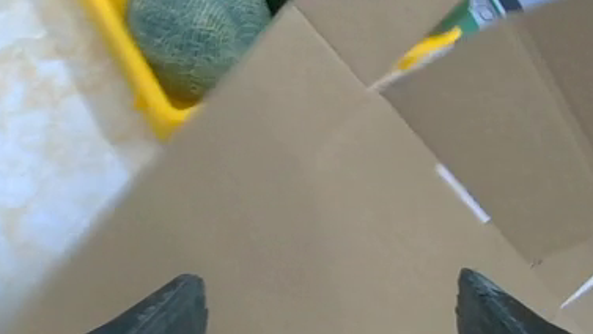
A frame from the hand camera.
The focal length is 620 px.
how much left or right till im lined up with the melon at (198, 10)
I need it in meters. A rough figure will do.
left: 0.10 meters
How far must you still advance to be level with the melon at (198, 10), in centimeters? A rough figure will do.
34 centimeters
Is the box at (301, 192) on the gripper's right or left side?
left
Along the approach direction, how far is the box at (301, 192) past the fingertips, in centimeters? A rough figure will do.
10 centimeters
